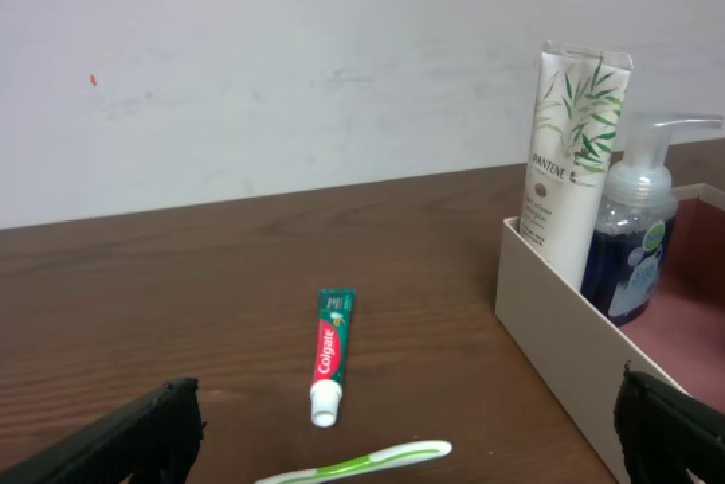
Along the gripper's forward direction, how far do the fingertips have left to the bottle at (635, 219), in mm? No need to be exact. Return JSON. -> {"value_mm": 206}
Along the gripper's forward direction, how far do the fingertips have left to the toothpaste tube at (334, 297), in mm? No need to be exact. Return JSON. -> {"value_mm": 254}
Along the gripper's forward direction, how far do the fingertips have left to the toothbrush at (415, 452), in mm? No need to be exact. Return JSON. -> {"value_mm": 107}
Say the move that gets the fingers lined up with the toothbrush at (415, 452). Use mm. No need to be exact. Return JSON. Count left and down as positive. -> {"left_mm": -10, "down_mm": 154}
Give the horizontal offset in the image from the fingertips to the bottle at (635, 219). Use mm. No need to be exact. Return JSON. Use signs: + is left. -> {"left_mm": -163}
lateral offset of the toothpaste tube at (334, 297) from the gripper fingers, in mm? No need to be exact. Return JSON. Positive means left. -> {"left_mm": 57}
